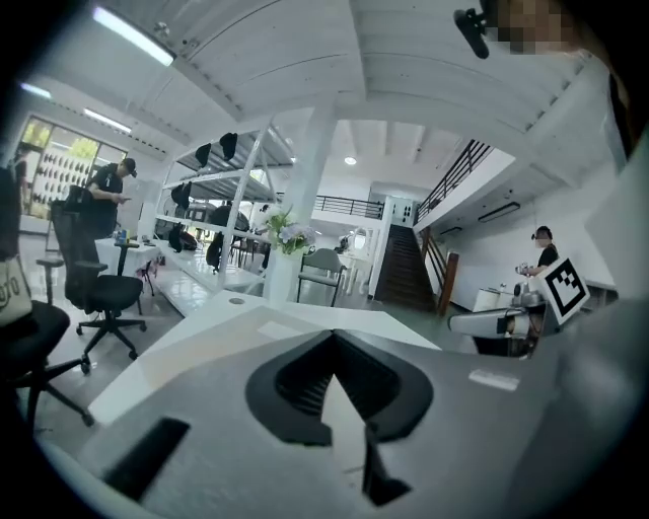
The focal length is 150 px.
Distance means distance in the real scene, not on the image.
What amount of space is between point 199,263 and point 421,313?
348.7 cm

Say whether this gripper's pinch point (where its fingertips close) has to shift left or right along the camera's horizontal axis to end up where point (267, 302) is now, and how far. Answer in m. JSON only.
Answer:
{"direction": "left", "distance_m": 0.254}

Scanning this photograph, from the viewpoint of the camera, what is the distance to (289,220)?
0.497 m

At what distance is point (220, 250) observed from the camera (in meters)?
0.902

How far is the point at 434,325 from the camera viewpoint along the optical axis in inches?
80.00

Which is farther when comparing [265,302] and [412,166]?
[412,166]

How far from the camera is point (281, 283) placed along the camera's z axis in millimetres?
523

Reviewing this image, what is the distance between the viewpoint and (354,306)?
2.358 m

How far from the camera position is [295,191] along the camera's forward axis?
4.226 ft

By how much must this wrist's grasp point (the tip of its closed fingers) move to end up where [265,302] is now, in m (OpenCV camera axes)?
(-0.261, 0.132, 0.464)

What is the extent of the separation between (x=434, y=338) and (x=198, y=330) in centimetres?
233.8

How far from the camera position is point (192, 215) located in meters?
1.350

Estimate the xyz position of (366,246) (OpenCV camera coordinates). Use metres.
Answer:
(0.869, -0.221, 3.408)

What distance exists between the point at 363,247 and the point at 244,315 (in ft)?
10.513

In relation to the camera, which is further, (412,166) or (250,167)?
(412,166)

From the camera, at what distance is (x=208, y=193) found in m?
1.541

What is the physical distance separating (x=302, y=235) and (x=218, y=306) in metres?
0.367

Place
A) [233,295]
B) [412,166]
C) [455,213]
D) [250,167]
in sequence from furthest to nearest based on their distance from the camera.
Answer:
[412,166], [455,213], [250,167], [233,295]

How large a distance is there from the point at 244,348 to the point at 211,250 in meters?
0.862

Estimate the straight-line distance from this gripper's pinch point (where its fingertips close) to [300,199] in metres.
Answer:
1.306

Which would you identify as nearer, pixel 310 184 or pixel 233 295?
pixel 233 295

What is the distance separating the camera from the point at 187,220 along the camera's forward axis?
1.095 meters

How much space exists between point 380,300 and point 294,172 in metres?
2.628

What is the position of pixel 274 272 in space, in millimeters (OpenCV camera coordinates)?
(-190, 55, 521)

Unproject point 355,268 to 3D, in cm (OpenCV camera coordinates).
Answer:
(54.8, 23.4, 304.9)

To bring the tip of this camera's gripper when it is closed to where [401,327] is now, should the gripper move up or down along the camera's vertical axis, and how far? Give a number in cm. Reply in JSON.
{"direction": "down", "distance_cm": 26.4}

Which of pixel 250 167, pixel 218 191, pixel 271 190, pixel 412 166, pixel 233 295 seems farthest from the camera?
pixel 412 166
